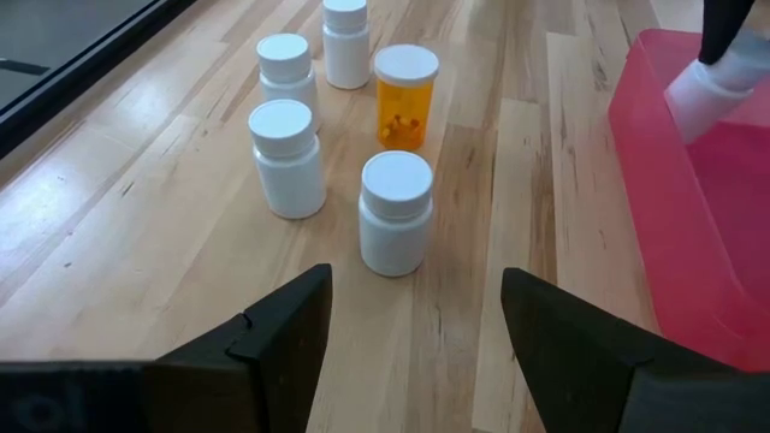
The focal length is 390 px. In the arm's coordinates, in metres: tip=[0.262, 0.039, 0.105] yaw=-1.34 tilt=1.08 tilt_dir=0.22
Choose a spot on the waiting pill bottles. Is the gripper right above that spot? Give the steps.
Waiting pill bottles: at (396, 213)
Spot straight below the gripper: (405, 408)
Error right in the image ≈ -0.006 m
Error up in the image ≈ 0.072 m
Image right, in the arm's axes = (cos(yaw), sin(yaw)) = (cos(-1.34), sin(-1.34)) = (0.229, -0.973)
Image up, in the arm's axes = (-sin(yaw), cos(yaw)) = (0.973, 0.229)
Move = error right × image right + error up × image up = -0.006 × (0.229, -0.973) + 0.072 × (0.973, 0.229) = (0.069, 0.022) m
New position = tip + move = (0.262, 0.039) + (0.069, 0.022) = (0.331, 0.061) m
Distance to move = √(0.069² + 0.022²) = 0.072 m
Lined up (within 0.02 m)? 0.072 ≥ 0.02, so no
